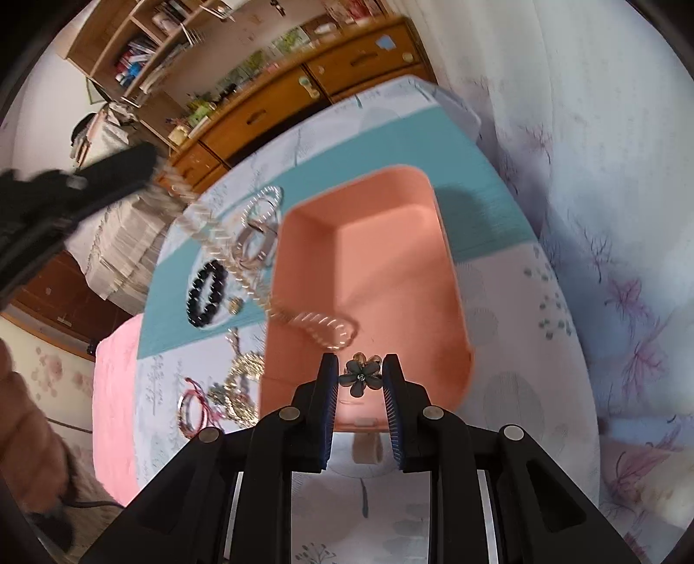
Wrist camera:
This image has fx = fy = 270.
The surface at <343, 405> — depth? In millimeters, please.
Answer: About 173 millimeters from the camera.
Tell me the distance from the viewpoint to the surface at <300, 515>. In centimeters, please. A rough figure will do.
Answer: Estimated at 15 centimeters.
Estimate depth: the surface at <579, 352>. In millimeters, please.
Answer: 116 millimeters, roughly.
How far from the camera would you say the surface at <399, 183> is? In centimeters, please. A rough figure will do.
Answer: Somewhere near 19 centimeters.
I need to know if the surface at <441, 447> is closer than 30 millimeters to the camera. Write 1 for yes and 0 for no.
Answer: 0
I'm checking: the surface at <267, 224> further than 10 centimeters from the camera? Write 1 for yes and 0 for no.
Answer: 1
